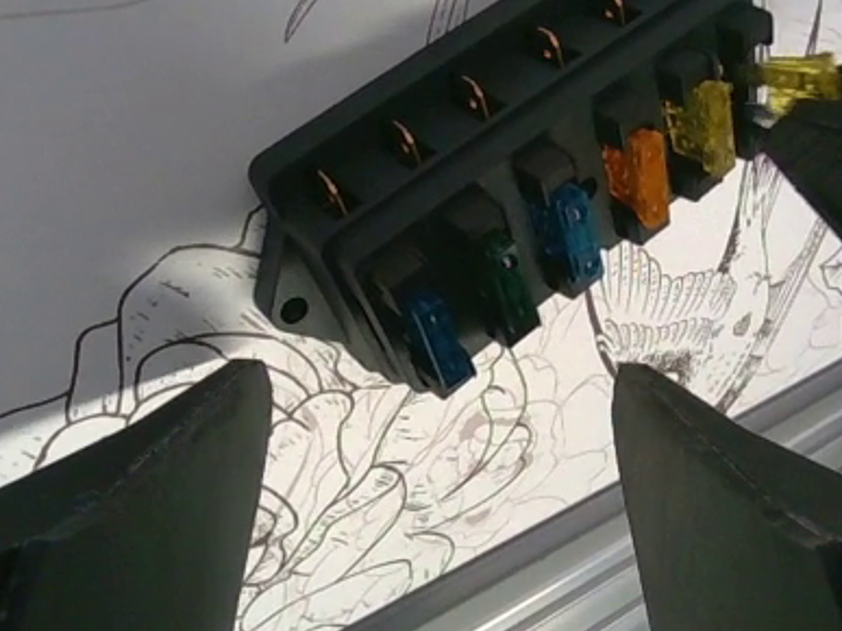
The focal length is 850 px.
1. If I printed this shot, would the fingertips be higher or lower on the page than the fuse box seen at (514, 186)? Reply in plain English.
The fingertips are lower in the shot.
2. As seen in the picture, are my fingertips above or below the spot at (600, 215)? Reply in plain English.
The fingertips appear below the spot at (600, 215) in the picture.
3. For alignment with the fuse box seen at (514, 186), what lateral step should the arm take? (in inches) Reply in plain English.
In the left-right direction, the fuse box seen at (514, 186) is displaced from the claw by 0.7 inches right.
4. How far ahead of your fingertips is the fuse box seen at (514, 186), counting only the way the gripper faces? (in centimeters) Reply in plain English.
The fingertips would draw even with the fuse box seen at (514, 186) after a forward move of 2.0 centimeters.
